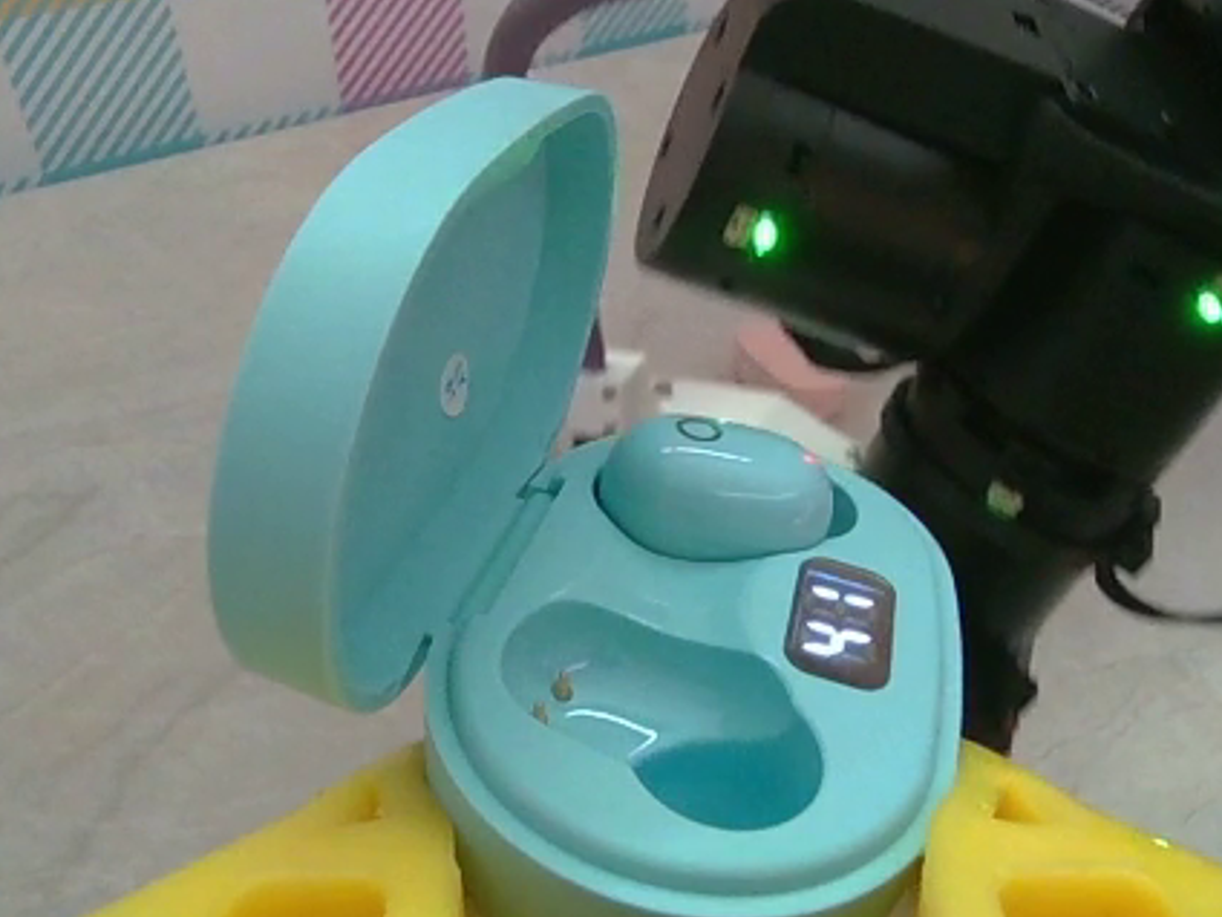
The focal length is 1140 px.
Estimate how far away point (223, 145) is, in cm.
64.7
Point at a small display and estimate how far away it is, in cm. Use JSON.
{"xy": [837, 641], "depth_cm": 9.1}
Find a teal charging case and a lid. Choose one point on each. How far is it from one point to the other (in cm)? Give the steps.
Teal charging case: at (716, 748), depth ≈ 8.5 cm
Lid: at (433, 373), depth ≈ 8.9 cm
Difference in the image plane ≈ 3.6 cm
Depth difference = 8.9 - 8.5 = 0.4 cm
Straight-line distance = √(difference in the image plane² + depth difference²) = √(3.6² + 0.4²) = 3.6 cm
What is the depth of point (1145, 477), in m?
0.232
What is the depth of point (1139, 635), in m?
0.436
